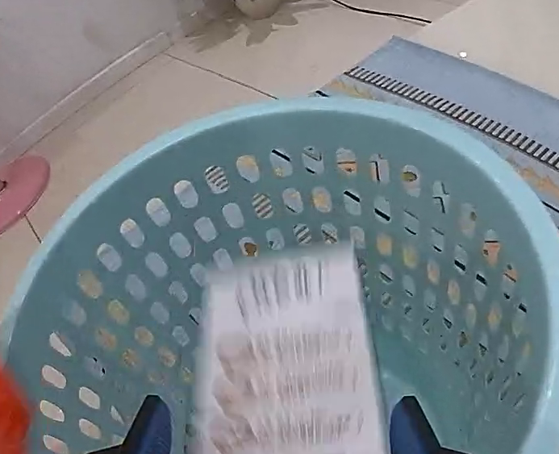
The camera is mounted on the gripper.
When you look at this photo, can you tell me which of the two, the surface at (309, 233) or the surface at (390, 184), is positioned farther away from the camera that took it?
The surface at (309, 233).
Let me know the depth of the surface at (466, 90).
0.648 meters.
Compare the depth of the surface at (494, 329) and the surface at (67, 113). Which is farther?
The surface at (67, 113).
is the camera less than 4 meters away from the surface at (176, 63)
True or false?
True.
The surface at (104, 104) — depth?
1.743 meters.
